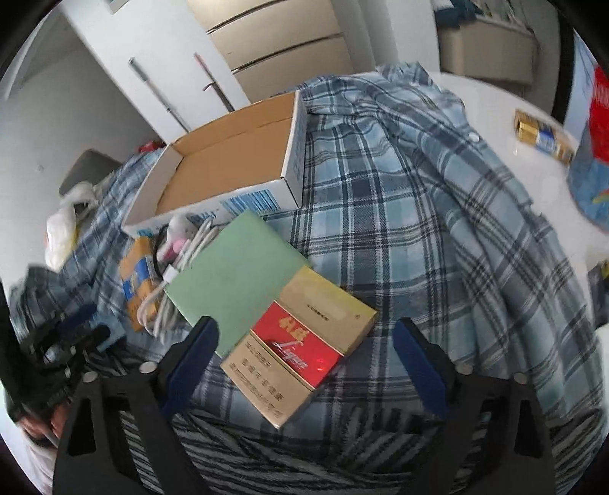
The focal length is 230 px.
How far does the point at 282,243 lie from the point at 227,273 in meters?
0.046

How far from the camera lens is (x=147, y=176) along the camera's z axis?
28.8cm

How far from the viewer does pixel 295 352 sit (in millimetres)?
124

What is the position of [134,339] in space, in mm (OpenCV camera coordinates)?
(-192, 97, 202)

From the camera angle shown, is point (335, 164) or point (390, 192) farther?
point (335, 164)

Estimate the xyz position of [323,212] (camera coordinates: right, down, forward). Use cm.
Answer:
(1.7, -3.6, 19.6)

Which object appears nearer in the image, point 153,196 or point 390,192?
point 390,192

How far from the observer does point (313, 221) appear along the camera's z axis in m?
0.195

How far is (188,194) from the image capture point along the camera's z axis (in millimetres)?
285

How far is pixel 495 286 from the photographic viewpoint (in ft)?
0.325

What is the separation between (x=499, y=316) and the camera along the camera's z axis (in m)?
0.092

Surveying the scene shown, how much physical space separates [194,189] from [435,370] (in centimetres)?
32.0

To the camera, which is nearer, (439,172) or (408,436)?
(408,436)

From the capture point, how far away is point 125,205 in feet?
1.115

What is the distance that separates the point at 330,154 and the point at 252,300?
0.542 feet

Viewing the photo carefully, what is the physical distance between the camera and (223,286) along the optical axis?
162 millimetres

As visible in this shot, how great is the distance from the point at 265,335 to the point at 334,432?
0.250ft
